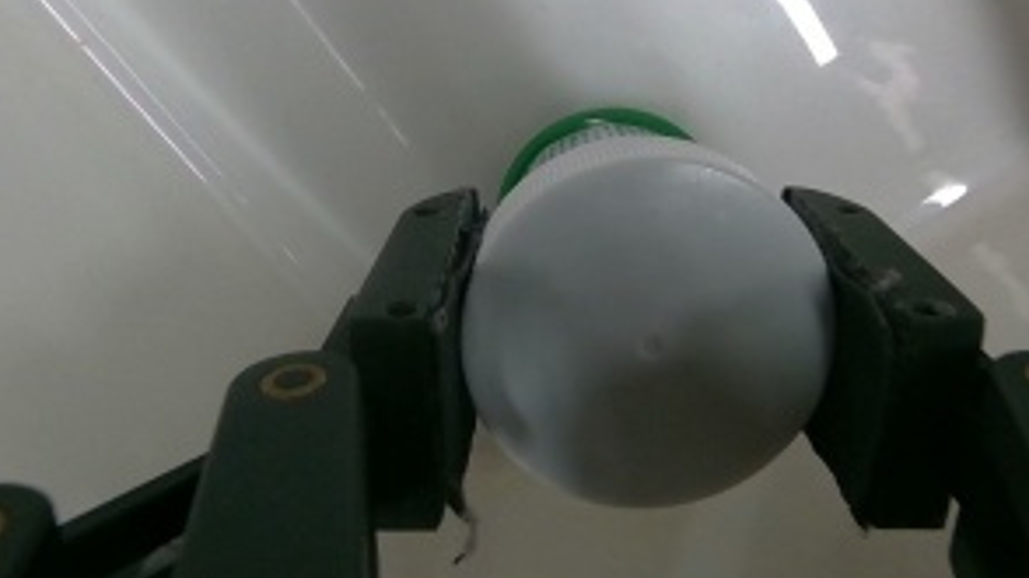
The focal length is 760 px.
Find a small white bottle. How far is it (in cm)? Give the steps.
Pixel: (649, 313)
Edge pixels: (582, 496), (713, 156)
Span in the image = √((713 − 582)² + (496 − 156)²) = 364 px
Actual span ≈ 4.1 cm
Distance = focal length × actual span / span in the image = 760 × 4.1 / 364 = 8.6 cm
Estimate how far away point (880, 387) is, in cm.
7.5
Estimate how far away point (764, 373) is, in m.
0.084
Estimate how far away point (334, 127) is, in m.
0.137
